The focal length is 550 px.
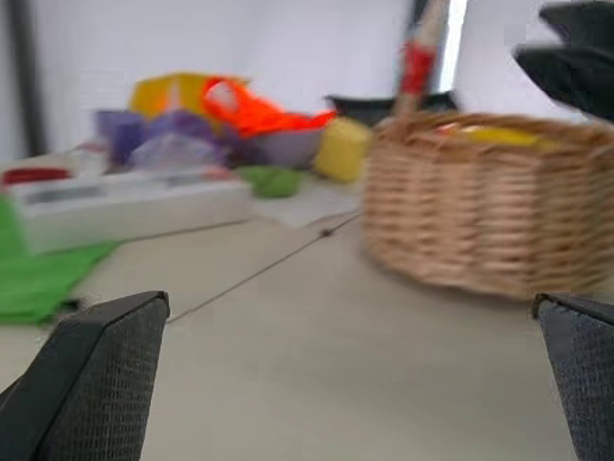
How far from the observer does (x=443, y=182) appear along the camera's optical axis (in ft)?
1.200

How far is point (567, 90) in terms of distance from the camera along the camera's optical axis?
0.275 metres

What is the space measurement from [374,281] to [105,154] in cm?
32.4

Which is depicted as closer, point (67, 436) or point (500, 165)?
point (67, 436)

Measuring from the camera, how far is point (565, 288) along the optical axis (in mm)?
370

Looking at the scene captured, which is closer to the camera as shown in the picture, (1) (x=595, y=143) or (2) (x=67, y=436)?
(2) (x=67, y=436)

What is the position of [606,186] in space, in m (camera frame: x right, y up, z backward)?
(0.192, 0.028, -0.359)

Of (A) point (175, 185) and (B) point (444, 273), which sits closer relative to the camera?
(B) point (444, 273)

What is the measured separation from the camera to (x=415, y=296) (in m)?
0.387

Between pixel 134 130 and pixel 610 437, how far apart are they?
25.65 inches

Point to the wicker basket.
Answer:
(498, 207)

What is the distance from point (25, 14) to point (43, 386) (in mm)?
916

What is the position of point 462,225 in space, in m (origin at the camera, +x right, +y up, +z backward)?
(0.102, 0.003, -0.365)

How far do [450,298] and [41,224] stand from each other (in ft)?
0.997

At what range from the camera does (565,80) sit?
0.885 feet

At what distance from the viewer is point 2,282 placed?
369 mm

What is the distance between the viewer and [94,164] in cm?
55.8

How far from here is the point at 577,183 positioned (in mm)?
349
